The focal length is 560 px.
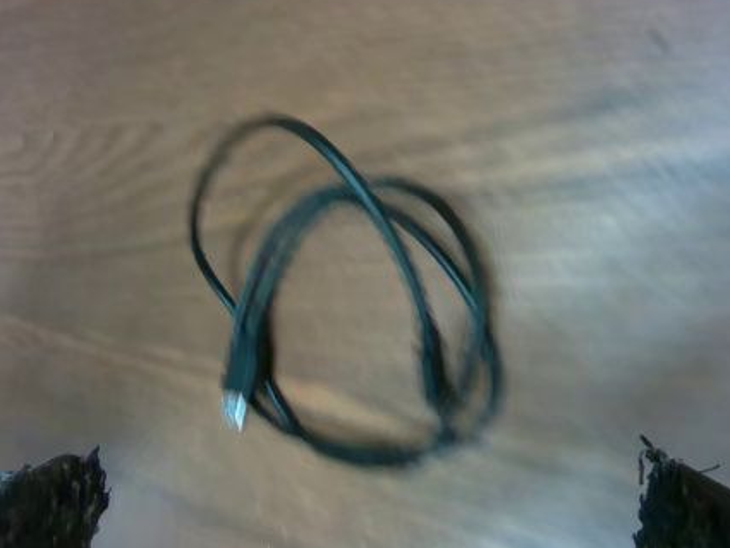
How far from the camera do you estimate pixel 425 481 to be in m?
0.22

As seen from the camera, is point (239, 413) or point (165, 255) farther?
point (165, 255)

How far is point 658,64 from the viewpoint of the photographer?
7.04 inches

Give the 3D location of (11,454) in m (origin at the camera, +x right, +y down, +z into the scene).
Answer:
(-0.237, 0.121, 0.373)

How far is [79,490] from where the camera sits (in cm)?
8.8

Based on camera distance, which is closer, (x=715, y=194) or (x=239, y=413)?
(x=715, y=194)

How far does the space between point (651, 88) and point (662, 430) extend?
0.11 meters

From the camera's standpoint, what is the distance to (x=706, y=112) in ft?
0.56

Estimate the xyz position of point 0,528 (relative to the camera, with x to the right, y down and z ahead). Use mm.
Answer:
(-46, 32, 70)

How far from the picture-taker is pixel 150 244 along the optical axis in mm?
306

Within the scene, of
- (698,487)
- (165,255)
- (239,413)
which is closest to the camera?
(698,487)

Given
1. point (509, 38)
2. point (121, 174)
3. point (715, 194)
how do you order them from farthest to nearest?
point (121, 174), point (509, 38), point (715, 194)

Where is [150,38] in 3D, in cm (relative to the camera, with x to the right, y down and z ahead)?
(-11.9, -13.1, 31.3)

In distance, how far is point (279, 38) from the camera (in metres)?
0.26

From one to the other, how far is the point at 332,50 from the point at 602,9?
0.368 feet

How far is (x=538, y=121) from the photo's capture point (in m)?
0.20

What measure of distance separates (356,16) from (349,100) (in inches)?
1.43

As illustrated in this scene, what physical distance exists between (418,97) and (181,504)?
9.14 inches

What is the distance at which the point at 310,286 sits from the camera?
0.25 m

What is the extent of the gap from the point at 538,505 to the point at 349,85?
0.18 meters

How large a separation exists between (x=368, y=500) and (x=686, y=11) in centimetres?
21.2

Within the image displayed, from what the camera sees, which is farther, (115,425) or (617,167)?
(115,425)

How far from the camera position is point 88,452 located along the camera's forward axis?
330 millimetres
